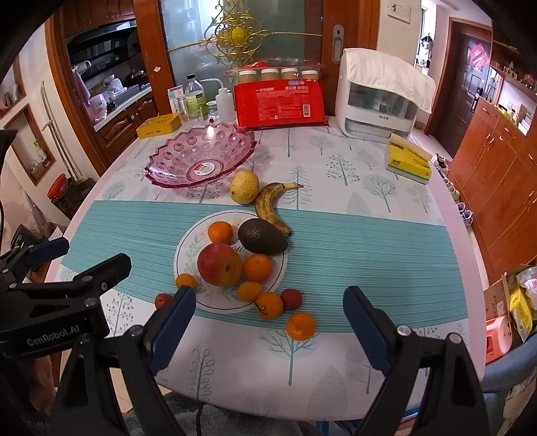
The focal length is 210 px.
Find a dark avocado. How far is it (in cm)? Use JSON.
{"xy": [260, 236], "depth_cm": 32.6}
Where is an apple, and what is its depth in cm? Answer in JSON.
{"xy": [218, 262], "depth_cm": 28.4}
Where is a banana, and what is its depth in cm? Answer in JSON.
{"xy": [271, 191], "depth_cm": 40.0}
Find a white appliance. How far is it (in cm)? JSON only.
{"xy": [381, 91], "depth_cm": 41.9}
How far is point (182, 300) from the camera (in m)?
0.10
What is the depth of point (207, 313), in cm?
29.4
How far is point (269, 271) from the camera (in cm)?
30.6
